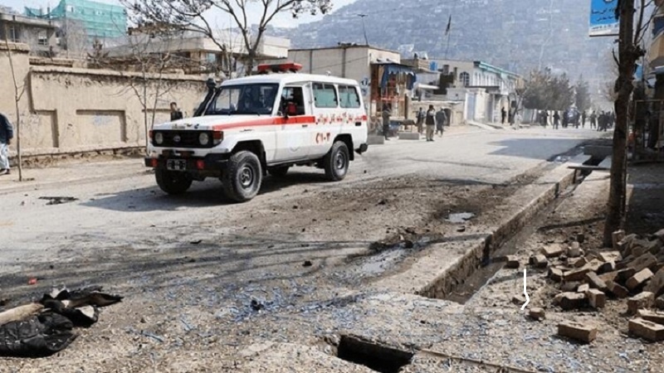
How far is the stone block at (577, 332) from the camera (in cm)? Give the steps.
Edges: (557, 328), (596, 335)
Physical size: about 26.6 cm
Size in pixels = sqrt((596 - 557)^2 + (335 - 328)^2) = 40 px
Focal length: about 560 px
Depth = focal length * physical size / size in pixels = 560 * 26.6 / 40 = 372.4 cm
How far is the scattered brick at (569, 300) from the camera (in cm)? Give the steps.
Edges: (553, 300), (586, 300)
Physical size: about 26.9 cm
Size in pixels = 586 - 553 = 33 px
Depth = focal length * physical size / size in pixels = 560 * 26.9 / 33 = 456.5 cm
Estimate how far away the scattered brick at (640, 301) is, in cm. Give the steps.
Edges: (626, 308), (654, 295)
Physical size: about 23.6 cm
Size in pixels = sqrt((654 - 626)^2 + (308 - 295)^2) = 31 px
Depth = focal length * physical size / size in pixels = 560 * 23.6 / 31 = 426.3 cm
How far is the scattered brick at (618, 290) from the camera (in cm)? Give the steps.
Edges: (606, 282), (628, 294)
Physical size: about 21.0 cm
Size in pixels = sqrt((628 - 606)^2 + (294 - 282)^2) = 25 px
Depth = focal length * physical size / size in pixels = 560 * 21.0 / 25 = 470.4 cm
